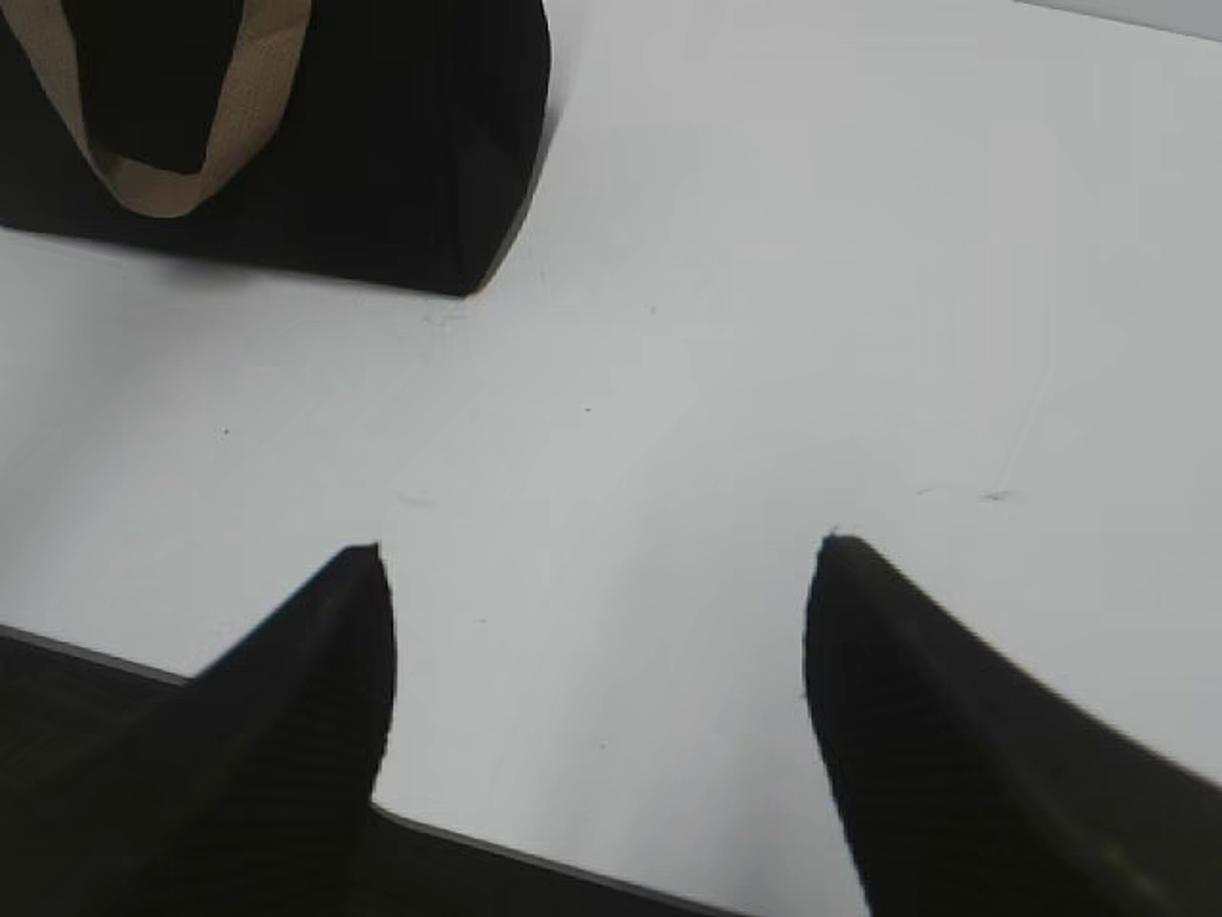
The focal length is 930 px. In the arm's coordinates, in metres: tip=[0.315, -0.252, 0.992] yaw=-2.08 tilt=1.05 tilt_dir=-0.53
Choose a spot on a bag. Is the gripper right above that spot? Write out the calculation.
Bag: pixel (363, 132)
Spot straight below the gripper: (575, 907)
Offset right in the picture ≈ -0.087 m
Offset up in the picture ≈ 0.270 m
Picture right, in the arm's axes = (cos(yaw), sin(yaw)) = (cos(-2.08), sin(-2.08)) = (-0.487, -0.873)
Picture up, in the arm's axes = (-sin(yaw), cos(yaw)) = (0.873, -0.487)
Move = offset right × picture right + offset up × picture up = -0.087 × (-0.487, -0.873) + 0.270 × (0.873, -0.487) = (0.278, -0.056) m
Target = tip + move = (0.315, -0.252) + (0.278, -0.056) = (0.593, -0.308) m
Distance to move = √(0.278² + (-0.056)²) = 0.284 m
Lined up (within 0.02 m)? 0.284 ≥ 0.02, so no
